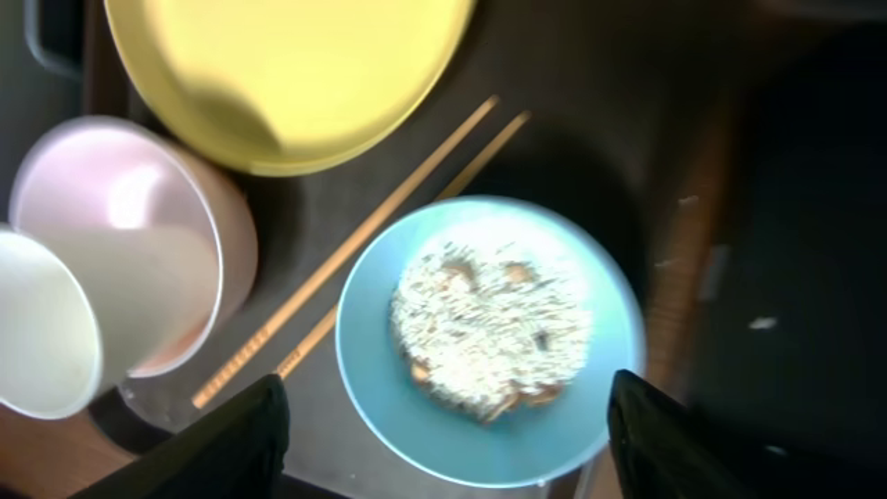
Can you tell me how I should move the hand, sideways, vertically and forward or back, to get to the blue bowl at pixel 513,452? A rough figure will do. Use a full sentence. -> Reaching the blue bowl means the fingers travel 1 inch right, 4 inches down and 3 inches forward.
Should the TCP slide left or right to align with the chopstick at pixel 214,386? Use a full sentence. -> The chopstick at pixel 214,386 lies to the gripper's left.
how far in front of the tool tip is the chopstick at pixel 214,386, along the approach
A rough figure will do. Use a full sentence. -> The forward distance from the fingertips along the approach axis to the chopstick at pixel 214,386 is 5 inches.
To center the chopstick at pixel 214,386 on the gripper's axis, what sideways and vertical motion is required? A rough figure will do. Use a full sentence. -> To line the gripper up with the chopstick at pixel 214,386 in its own frame, it should move 5 inches left and 5 inches down.
